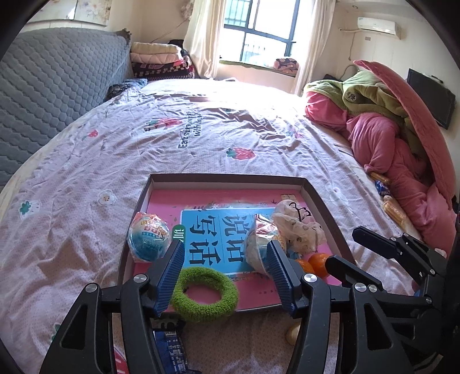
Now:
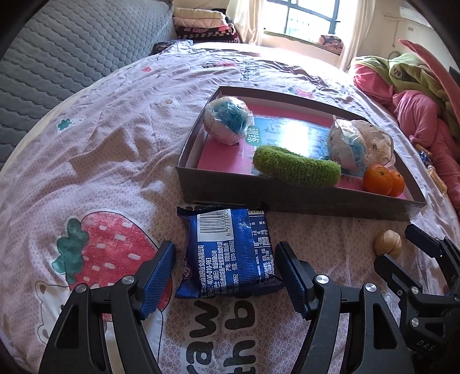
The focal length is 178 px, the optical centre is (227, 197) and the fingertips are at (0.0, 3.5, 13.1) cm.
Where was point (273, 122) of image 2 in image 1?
[200, 215]
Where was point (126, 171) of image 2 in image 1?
[83, 281]
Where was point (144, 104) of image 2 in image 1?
[87, 196]
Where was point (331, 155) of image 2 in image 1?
[246, 262]
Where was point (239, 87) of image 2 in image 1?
[168, 174]
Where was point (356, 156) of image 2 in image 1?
[267, 267]
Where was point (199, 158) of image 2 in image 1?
[133, 273]
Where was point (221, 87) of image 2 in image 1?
[153, 174]
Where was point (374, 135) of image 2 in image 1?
[297, 230]
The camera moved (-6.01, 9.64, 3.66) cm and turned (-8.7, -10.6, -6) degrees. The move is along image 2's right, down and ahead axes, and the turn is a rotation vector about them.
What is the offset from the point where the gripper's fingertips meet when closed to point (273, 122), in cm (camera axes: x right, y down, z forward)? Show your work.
Match in image 1: (200, 215)
Lens distortion: too large to triangulate
Depth ≈ 24.2 cm
Right of the camera ≈ 6.8 cm
Down from the camera ≈ -11.1 cm
Offset = (right, down, depth) - fingertips = (6.8, -11.1, 24.2) - (0.0, 3.5, 13.1) = (6.8, -14.6, 11.1) cm
Between the fingers? no
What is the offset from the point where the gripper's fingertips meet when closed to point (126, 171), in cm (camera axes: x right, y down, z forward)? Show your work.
Match in image 1: (83, 281)
Lens distortion: too large to triangulate
Depth ≈ 17.4 cm
Right of the camera ≈ -11.2 cm
Down from the camera ≈ -2.9 cm
Offset = (right, down, depth) - fingertips = (-11.2, -2.9, 17.4) - (0.0, 3.5, 13.1) = (-11.2, -6.4, 4.3) cm
Between the fingers? no
